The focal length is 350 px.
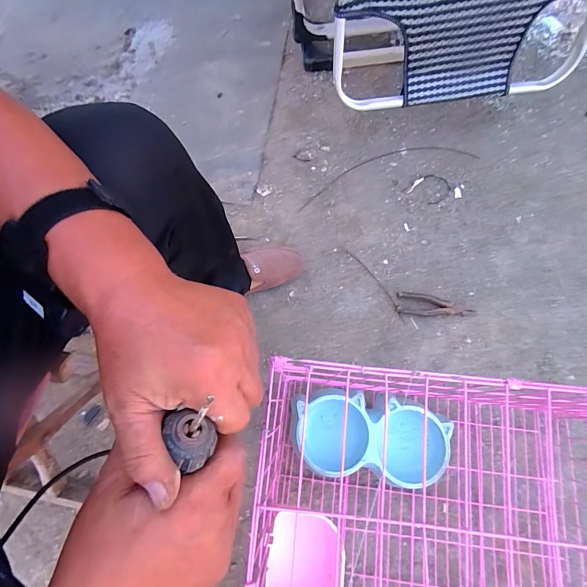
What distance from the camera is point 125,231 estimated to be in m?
0.245

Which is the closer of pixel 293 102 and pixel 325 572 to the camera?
pixel 325 572

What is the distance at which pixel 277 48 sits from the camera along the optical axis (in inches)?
39.89

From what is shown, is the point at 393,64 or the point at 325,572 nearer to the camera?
the point at 325,572

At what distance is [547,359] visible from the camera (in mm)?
707

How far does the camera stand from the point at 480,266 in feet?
2.532

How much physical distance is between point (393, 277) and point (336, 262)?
13.3 centimetres

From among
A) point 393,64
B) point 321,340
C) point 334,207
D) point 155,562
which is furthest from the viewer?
point 393,64

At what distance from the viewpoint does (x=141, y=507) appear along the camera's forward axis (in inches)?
7.67

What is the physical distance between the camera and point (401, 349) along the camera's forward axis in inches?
28.47

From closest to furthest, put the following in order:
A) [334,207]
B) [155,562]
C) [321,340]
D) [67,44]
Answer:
[155,562], [321,340], [334,207], [67,44]

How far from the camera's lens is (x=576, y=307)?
0.730m

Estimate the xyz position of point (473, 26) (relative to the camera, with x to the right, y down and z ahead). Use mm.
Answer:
(339, -502, 657)

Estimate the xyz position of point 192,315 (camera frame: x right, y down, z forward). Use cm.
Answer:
(-6.5, 1.4, 22.6)

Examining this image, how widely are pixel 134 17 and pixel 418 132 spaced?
0.958 m

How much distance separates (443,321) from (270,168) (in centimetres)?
56.4

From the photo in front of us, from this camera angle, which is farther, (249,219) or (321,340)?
(249,219)

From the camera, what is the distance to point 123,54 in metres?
1.047

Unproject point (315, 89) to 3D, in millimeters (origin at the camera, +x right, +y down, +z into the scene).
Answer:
(61, -562, 965)

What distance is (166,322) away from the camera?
8.56 inches

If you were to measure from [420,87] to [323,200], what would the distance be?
0.995 ft

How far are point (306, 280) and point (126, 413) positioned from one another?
2.003 ft

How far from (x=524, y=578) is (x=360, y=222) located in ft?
2.382
